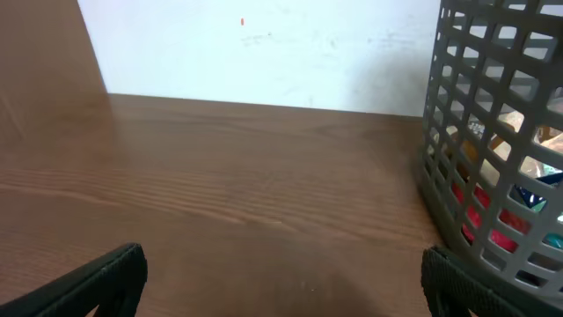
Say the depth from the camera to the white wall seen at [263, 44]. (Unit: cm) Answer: 56.9 centimetres
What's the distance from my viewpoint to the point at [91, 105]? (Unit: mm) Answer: 632 millimetres
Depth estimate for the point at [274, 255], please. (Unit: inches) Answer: 11.7 inches
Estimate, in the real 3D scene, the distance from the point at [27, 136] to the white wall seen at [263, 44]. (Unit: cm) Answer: 46.5 centimetres
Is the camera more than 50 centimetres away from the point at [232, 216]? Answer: No
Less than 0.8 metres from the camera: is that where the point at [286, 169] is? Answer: Yes
